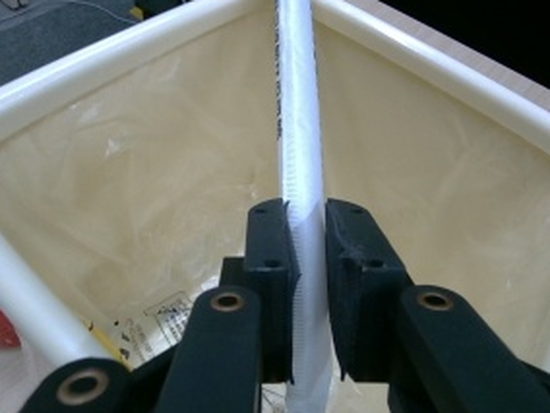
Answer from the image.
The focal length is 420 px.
**Say the depth of the spot at 223,53. Round it.**
About 0.17 meters.

**camera to the spot at 390,272 distance pls
Round it.**
0.08 meters, roughly.

**What's farther from the viewpoint: the spot at 153,371 or the spot at 351,239?**
The spot at 351,239, it's more distant.

**Hey, which is nearer the camera, the spot at 138,12 or the spot at 535,101?**
It's the spot at 535,101.

**quick q: the spot at 175,90 under 0.26 meters from the cam? Yes or no?**
yes

**Give an estimate of the distance between the spot at 138,12 and the spot at 535,101. Round it.**
Best guess: 1.39 meters.

**In the actual world, the spot at 351,239 is how far from the spot at 153,371? Round it.**
Estimated: 0.04 meters.

